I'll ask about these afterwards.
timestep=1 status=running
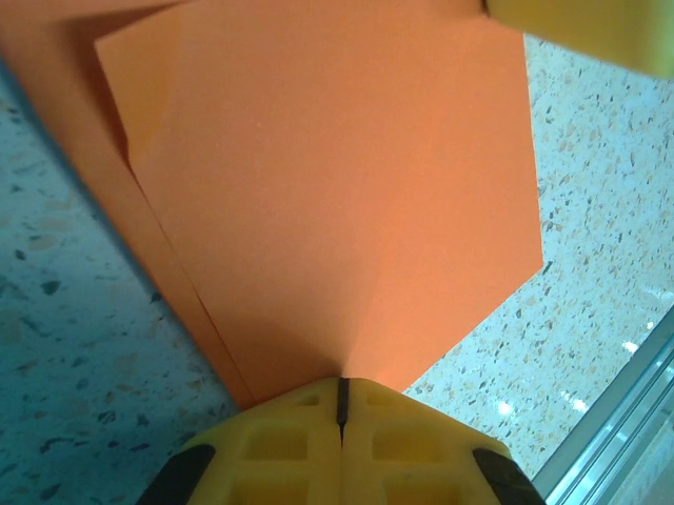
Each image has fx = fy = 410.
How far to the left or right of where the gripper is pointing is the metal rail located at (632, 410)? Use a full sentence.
In the left-right direction, the metal rail located at (632, 410) is displaced from the claw by 16.1 centimetres right.
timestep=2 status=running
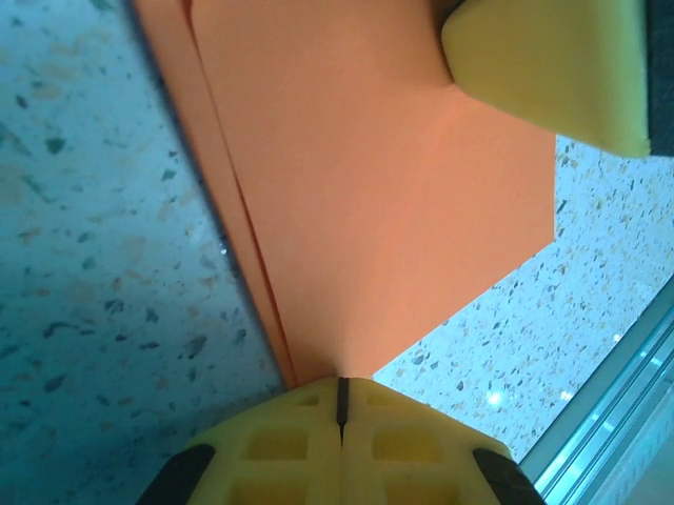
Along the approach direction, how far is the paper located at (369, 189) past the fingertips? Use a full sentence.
The approach-axis offset between the TCP and the paper located at (369, 189) is 1.2 centimetres.
